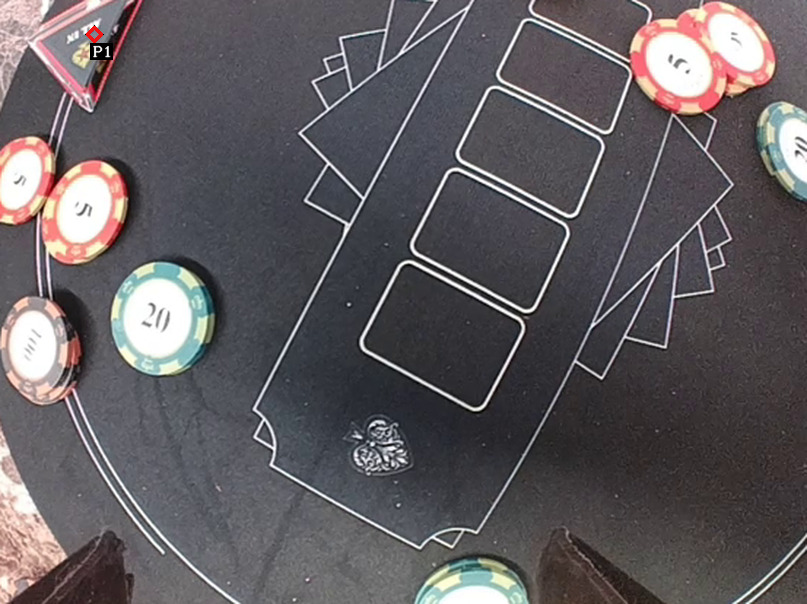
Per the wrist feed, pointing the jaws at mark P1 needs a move up.
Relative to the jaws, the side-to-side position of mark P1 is 10.8 centimetres left.
